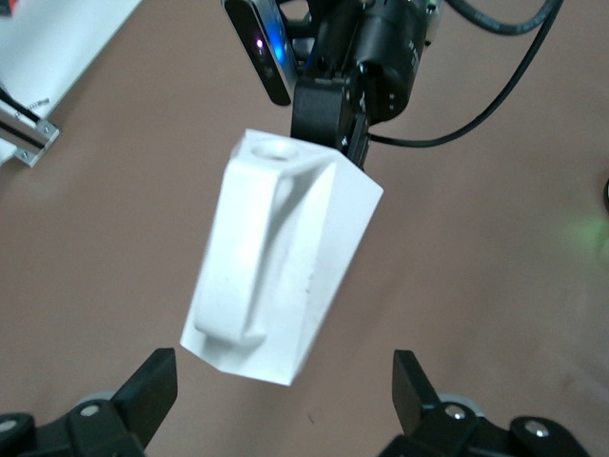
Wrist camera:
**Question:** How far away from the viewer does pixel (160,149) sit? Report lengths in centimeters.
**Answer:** Roughly 65.8 centimeters.

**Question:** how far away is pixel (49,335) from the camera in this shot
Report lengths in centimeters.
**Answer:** Depth: 60.9 centimeters.

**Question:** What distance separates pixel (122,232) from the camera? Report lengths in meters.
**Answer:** It's about 0.636 meters away.

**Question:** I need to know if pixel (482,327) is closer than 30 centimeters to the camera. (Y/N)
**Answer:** N

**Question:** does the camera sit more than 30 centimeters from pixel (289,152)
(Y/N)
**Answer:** N

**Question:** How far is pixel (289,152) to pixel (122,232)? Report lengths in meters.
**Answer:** Best guess: 0.545 meters.

